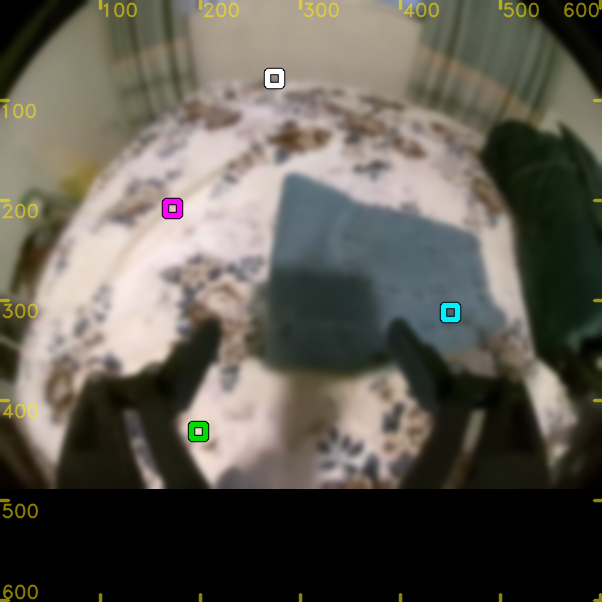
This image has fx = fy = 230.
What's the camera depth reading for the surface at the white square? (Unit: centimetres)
103.1
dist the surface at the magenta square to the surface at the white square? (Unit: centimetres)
110.8
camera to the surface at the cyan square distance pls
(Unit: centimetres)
24.2
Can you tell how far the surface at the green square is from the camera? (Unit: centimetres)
22.5
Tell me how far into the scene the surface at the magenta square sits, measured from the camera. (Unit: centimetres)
42.1
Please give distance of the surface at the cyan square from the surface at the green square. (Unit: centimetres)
37.2
